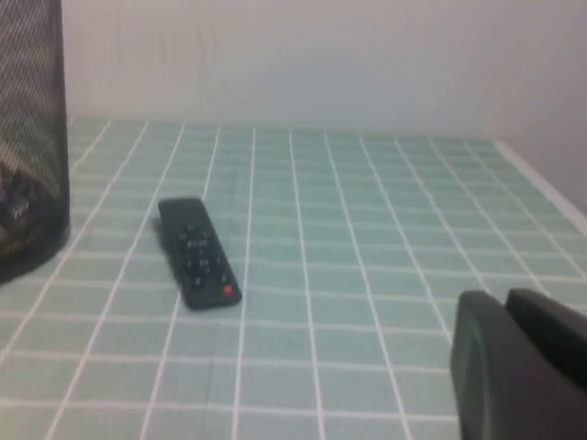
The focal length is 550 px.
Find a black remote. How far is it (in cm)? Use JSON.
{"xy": [203, 269], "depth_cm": 43.9}
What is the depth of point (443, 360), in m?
0.387
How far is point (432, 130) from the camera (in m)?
0.791
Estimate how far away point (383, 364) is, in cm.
38.0
